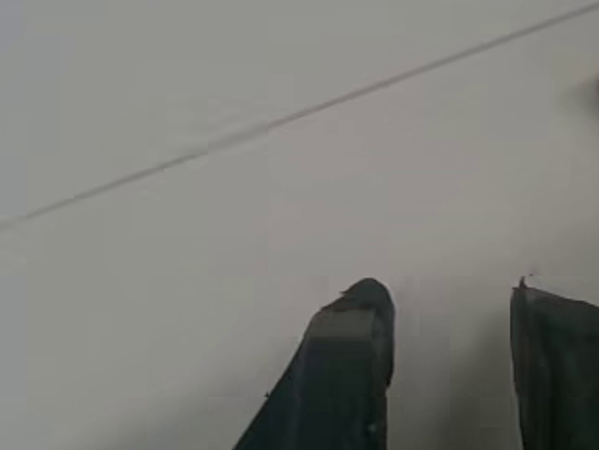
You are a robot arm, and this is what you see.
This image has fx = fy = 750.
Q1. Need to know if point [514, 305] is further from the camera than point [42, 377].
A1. No

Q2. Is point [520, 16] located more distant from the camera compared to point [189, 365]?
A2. Yes

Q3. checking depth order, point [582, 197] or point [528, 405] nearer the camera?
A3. Going with point [528, 405].

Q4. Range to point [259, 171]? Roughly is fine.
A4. 0.13m from the camera.

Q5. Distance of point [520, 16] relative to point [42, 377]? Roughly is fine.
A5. That's roughly 0.11m.

